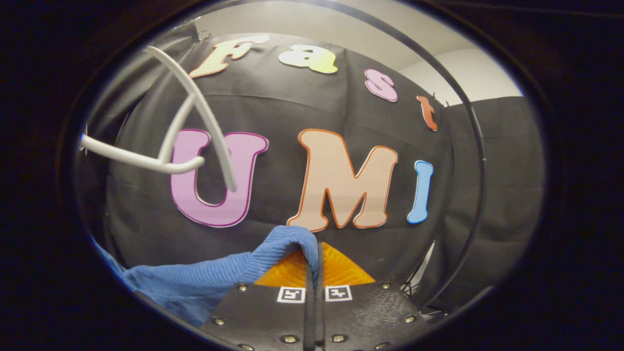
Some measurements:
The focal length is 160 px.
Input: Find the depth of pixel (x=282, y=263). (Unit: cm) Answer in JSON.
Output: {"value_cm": 9.8}
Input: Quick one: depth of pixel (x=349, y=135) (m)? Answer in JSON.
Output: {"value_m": 0.441}
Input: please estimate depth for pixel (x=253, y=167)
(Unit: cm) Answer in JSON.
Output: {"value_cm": 35.9}
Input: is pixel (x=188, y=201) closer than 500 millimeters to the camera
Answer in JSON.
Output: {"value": true}
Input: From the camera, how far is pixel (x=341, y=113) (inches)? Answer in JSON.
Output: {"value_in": 17.5}
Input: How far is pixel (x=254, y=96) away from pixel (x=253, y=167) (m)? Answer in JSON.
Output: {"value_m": 0.241}
